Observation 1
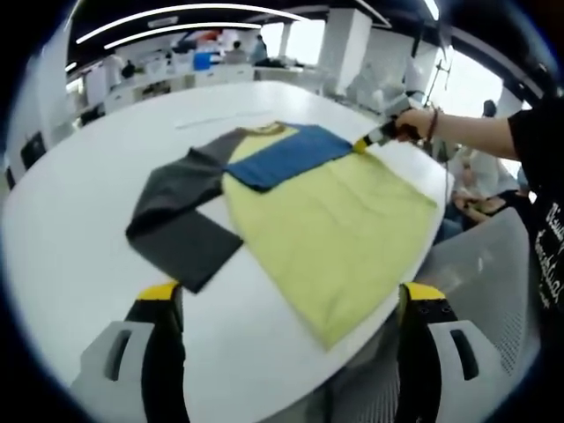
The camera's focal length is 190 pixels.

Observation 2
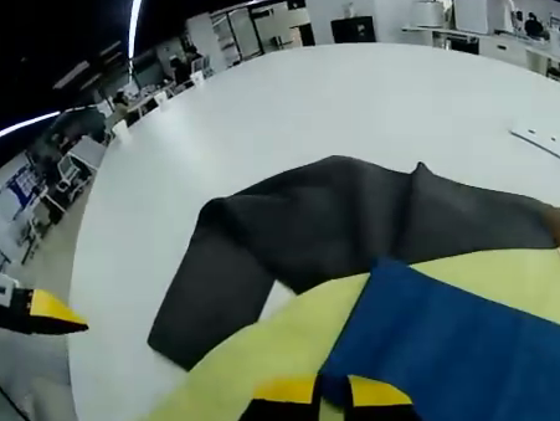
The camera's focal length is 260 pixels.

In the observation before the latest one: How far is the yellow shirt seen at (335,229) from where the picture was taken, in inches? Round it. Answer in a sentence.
The depth is 9 in.

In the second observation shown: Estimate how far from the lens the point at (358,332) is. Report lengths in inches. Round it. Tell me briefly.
Maybe 5 in.

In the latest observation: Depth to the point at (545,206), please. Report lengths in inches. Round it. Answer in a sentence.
I'd say 5 in.

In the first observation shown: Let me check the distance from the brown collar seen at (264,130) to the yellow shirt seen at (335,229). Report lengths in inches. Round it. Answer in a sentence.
They're about 12 in apart.

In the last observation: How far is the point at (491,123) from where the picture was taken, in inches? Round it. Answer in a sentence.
It's about 10 in away.

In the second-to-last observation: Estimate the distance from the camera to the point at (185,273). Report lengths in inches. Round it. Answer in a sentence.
I'd say 7 in.

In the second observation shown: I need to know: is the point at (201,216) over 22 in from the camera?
No

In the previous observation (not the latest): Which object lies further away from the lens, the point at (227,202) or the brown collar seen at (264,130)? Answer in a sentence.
The brown collar seen at (264,130) is further away.

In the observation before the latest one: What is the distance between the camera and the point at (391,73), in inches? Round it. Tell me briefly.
Roughly 125 in from the viewpoint.

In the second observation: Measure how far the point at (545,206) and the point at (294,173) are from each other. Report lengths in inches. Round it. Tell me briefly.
Around 9 in, point to point.

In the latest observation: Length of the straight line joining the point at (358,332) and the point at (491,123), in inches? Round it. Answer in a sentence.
My estimate is 13 in.

